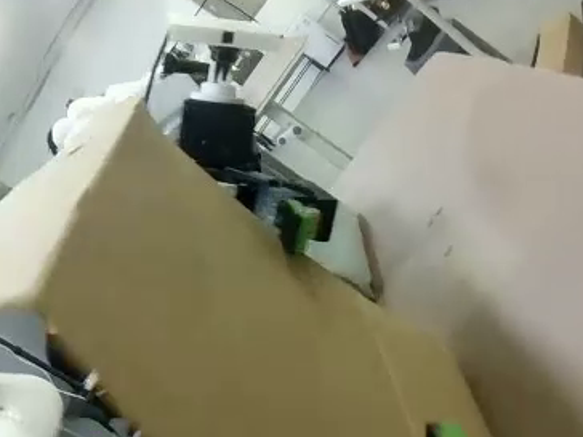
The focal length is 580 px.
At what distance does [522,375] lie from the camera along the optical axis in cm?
32.8

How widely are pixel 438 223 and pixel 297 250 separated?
25.4 cm

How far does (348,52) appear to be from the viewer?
15.866ft

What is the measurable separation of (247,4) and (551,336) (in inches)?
224.16

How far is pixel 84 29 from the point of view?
5410mm

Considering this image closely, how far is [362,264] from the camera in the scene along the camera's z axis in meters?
0.570

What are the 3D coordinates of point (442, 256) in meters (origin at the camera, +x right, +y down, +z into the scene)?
(0.130, 0.031, 0.485)

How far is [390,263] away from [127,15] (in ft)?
18.330

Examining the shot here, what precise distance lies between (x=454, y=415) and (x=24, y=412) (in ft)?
2.101

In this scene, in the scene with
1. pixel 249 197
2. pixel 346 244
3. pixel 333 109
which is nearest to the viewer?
pixel 249 197

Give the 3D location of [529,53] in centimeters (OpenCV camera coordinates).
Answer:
(105.5, -74.3, 235.8)

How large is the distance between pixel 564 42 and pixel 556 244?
178.5 cm

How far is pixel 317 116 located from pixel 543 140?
4257 millimetres

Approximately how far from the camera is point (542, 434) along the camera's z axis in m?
0.287

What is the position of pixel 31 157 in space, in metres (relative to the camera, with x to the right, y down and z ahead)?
(-2.741, -0.693, 5.692)

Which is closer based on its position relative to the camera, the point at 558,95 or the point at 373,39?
the point at 558,95

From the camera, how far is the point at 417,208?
578 millimetres

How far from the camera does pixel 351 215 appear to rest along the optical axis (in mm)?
669

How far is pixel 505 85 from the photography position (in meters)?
0.559

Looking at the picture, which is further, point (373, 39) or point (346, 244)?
point (373, 39)

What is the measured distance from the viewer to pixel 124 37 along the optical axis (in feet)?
18.023

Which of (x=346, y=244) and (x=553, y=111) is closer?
(x=553, y=111)

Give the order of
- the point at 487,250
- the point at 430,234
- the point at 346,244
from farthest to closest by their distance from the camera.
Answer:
the point at 346,244
the point at 430,234
the point at 487,250
